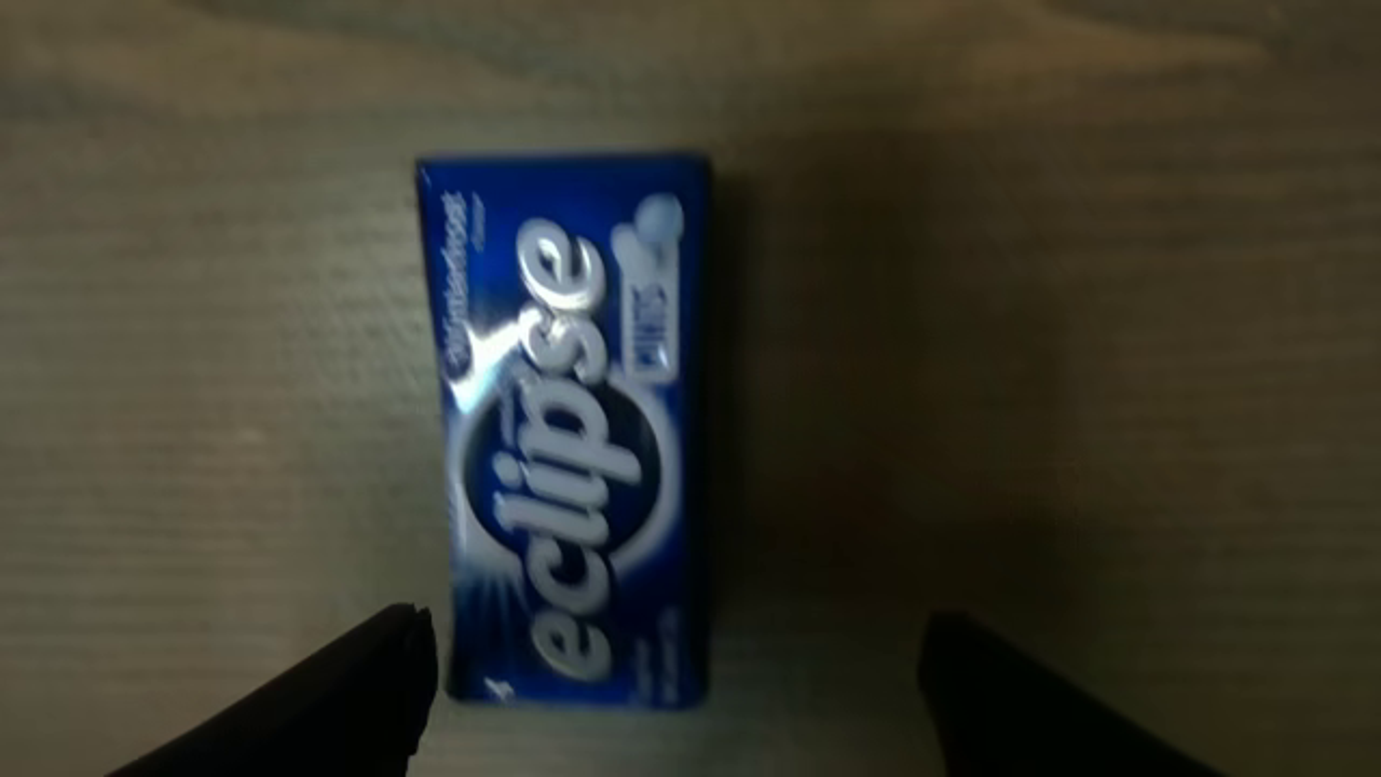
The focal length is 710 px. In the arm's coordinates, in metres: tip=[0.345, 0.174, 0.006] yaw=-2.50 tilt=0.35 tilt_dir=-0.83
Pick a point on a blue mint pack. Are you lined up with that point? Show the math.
Blue mint pack: at (577, 432)
Spot straight below the gripper: (689, 612)
Gap right in the image ≈ -0.015 m
Gap up in the image ≈ 0.026 m
Image right, in the arm's axes = (cos(yaw), sin(yaw)) = (cos(-2.50), sin(-2.50)) = (-0.801, -0.598)
Image up, in the arm's axes = (-sin(yaw), cos(yaw)) = (0.598, -0.801)
Move = gap right · image right + gap up · image up = -0.015 · (-0.801, -0.598) + 0.026 · (0.598, -0.801) = (0.028, -0.012) m
New position = tip + move = (0.345, 0.174) + (0.028, -0.012) = (0.373, 0.162) m
Distance to move = √(0.028² + (-0.012)²) = 0.030 m
Lined up (within 0.02 m)? 0.030 ≥ 0.02, so no
